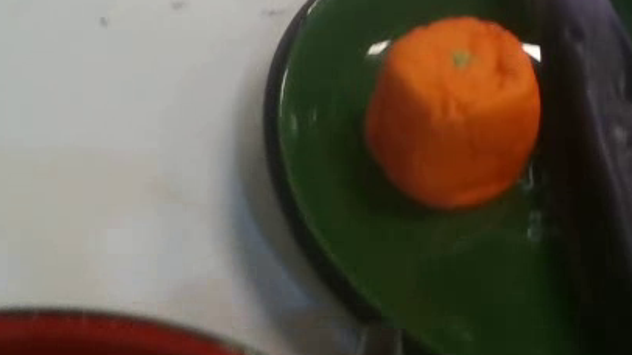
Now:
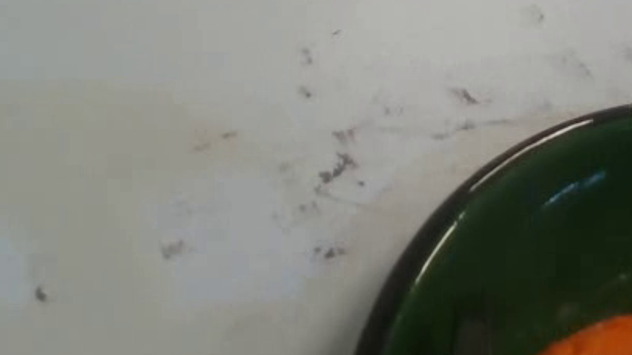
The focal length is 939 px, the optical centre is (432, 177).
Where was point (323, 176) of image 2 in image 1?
out of view
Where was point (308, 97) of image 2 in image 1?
out of view
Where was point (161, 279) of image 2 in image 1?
[168, 19]
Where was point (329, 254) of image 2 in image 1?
[270, 14]
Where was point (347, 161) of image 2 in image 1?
out of view
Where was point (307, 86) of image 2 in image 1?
out of view
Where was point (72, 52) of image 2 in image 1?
out of view
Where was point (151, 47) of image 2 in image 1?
out of view
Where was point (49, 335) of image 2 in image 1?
[104, 40]
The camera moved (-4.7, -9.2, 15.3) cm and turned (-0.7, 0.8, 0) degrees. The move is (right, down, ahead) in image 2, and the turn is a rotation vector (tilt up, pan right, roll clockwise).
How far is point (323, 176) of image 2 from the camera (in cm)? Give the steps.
Same point in image 1: out of view, so can't triangulate
Depth by eye ≈ 25.2 cm
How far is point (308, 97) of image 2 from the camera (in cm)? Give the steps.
Same point in image 1: out of view, so can't triangulate
Depth by eye ≈ 26.8 cm
